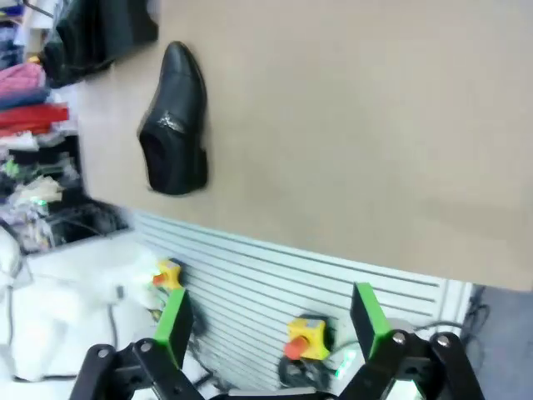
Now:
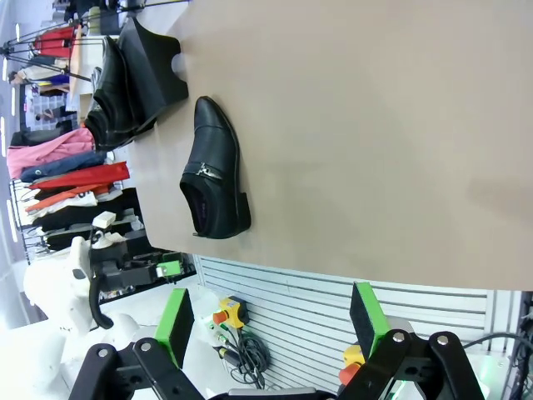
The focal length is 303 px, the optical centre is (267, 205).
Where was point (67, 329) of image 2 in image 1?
[2, 286]
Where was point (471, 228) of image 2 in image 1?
[447, 221]
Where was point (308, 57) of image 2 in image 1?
[306, 21]
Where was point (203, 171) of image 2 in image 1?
[166, 120]
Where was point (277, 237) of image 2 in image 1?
[236, 200]
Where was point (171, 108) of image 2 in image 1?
[135, 50]
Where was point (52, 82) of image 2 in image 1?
[7, 13]
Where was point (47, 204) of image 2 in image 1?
out of view
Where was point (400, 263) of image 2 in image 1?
[368, 244]
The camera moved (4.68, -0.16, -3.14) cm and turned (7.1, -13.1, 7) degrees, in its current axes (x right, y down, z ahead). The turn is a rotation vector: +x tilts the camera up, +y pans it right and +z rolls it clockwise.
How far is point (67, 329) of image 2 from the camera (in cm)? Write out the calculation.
Match in image 1: (2, 286)
Lens distortion: too large to triangulate
Depth by eye ≈ 47.3 cm
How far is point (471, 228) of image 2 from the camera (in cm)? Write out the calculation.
Match in image 1: (447, 221)
Lens distortion: too large to triangulate
Depth by eye ≈ 27.1 cm
